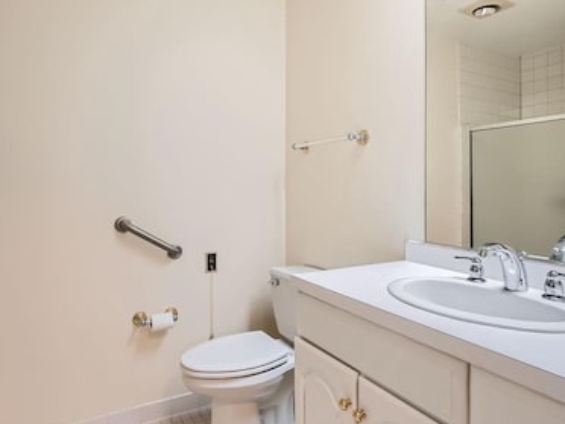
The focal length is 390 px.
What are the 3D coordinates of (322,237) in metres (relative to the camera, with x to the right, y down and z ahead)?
(0.20, 0.13, 2.04)

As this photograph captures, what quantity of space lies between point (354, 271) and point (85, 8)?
166 cm

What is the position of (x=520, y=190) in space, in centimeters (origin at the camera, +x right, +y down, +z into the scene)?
(80, -8, 134)

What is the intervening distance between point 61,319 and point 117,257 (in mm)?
349

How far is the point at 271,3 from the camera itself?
85.9 inches

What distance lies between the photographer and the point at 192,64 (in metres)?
1.94

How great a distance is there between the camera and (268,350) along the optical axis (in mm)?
1737

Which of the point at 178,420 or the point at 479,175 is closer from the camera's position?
the point at 479,175

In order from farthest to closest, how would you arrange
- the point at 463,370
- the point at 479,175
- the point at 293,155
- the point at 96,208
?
the point at 293,155
the point at 96,208
the point at 479,175
the point at 463,370

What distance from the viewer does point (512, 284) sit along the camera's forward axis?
1.17m

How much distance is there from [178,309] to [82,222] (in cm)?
64

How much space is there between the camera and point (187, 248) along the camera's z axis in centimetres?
200

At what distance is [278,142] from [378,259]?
0.92 meters

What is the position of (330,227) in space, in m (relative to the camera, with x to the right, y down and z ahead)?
(0.24, 0.07, 1.98)

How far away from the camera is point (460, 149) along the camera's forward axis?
150cm

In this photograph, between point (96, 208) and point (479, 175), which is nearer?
point (479, 175)

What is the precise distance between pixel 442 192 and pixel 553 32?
0.63 meters

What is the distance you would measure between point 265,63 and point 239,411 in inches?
69.2

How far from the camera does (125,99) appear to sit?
180 cm

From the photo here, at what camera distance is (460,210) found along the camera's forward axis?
4.90ft

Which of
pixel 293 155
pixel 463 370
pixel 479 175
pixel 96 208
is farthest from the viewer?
pixel 293 155

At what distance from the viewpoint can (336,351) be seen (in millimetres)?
1150
